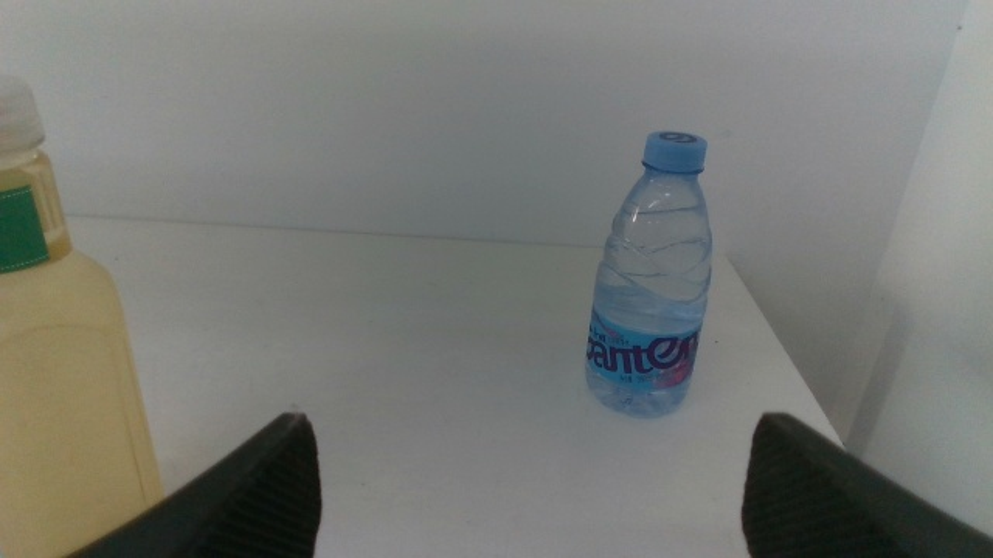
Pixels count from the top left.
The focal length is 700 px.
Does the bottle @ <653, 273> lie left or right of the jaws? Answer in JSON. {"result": "right"}
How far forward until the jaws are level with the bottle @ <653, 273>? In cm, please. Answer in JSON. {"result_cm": 24.8}
